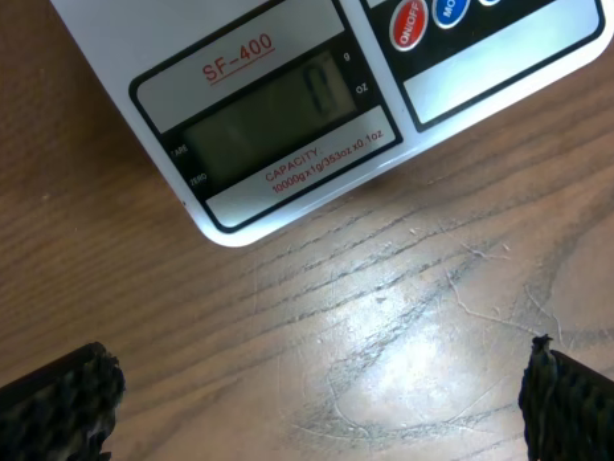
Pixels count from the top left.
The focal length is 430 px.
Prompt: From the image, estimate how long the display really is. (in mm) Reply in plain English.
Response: I make the display about 52 mm.

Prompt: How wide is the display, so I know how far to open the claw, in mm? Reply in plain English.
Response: About 21 mm.

